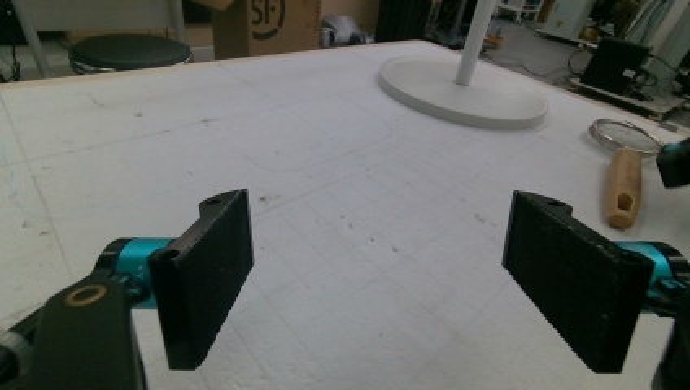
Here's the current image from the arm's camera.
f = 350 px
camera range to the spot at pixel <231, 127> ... 30.1 centimeters
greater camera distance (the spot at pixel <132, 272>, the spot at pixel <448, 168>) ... The spot at pixel <448, 168>
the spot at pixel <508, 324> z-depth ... 17.3 centimeters
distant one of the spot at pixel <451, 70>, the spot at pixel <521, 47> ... The spot at pixel <521, 47>
